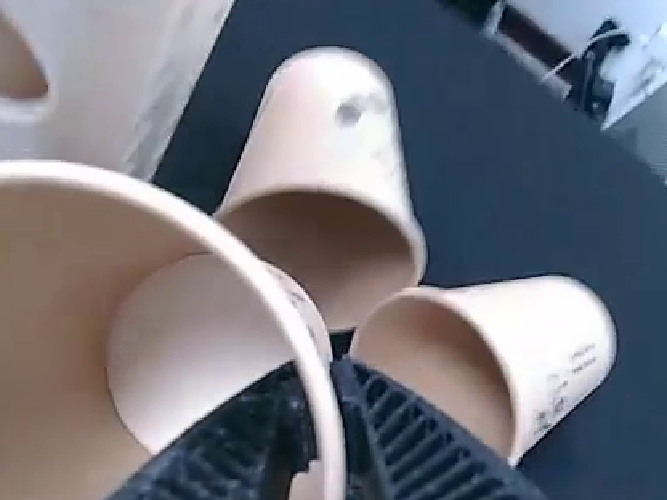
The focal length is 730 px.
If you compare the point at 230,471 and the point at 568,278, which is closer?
the point at 230,471

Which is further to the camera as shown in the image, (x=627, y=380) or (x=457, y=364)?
(x=627, y=380)

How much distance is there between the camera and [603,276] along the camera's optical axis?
35.4 centimetres

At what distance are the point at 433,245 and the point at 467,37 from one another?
6.07 inches

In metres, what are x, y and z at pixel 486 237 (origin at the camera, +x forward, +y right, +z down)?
(0.335, 0.071, -0.006)

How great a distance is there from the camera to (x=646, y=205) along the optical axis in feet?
1.312

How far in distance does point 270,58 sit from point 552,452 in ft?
0.696

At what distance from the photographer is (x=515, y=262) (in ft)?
1.098

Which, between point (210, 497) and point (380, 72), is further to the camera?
point (380, 72)

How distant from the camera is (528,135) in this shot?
0.389m

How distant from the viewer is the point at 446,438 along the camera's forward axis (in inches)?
4.24

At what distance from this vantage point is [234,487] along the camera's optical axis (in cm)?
10.0

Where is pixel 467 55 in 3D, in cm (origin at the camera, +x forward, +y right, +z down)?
(40.4, 7.4, -10.8)

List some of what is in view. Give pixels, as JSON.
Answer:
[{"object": "basket wall", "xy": [60, 2]}, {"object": "paper cup", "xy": [44, 388]}]

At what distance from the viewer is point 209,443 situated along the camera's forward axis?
107 mm

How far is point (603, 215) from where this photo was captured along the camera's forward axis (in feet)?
1.244

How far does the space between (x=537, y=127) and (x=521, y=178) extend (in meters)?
0.045

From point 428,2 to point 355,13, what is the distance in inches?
2.26
